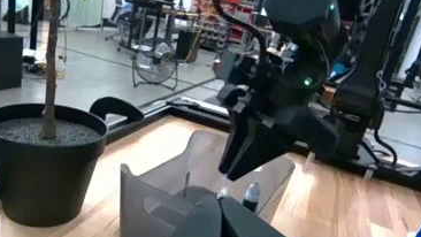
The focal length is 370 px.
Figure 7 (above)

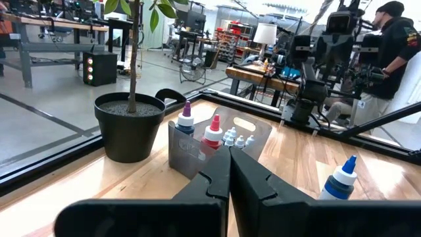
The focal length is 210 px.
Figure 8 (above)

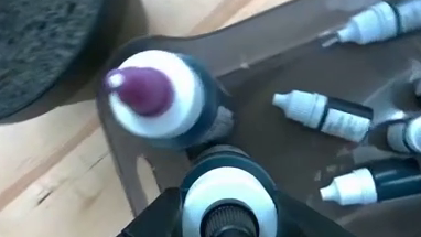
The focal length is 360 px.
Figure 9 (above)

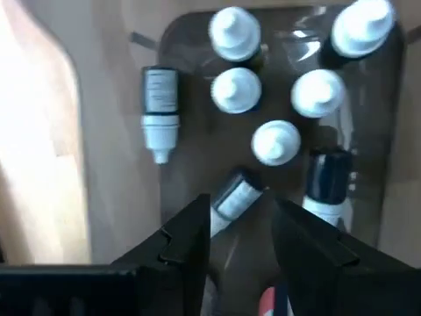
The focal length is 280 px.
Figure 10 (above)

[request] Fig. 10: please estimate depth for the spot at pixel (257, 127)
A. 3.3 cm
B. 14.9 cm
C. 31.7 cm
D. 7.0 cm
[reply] B
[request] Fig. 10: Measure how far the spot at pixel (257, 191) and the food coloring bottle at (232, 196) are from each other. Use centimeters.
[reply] 1.2 cm
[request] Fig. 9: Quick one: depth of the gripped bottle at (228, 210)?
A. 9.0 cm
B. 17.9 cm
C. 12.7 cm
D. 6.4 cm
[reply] A
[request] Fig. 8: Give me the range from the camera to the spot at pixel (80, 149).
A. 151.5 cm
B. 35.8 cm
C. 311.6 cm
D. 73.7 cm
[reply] B
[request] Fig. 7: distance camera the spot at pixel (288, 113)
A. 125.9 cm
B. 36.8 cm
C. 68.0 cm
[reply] B
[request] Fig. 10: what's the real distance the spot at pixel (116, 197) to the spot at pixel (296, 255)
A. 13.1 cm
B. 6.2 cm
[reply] A
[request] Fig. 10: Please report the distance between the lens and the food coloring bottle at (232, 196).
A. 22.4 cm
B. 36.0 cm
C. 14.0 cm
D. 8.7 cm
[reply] C
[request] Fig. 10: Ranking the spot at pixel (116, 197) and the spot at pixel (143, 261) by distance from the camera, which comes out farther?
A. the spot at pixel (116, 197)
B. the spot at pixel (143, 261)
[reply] A
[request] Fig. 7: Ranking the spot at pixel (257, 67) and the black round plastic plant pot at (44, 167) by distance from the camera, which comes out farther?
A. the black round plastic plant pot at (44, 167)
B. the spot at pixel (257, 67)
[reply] B
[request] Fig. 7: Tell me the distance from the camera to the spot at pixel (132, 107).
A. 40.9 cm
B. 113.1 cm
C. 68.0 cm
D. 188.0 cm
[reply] C
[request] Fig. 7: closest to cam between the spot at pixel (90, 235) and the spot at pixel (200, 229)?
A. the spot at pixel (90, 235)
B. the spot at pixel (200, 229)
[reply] B
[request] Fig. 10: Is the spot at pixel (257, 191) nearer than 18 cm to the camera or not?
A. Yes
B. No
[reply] A
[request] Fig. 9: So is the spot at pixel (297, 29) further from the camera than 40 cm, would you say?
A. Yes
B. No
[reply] B
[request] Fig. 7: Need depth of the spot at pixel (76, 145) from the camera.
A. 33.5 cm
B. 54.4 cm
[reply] A
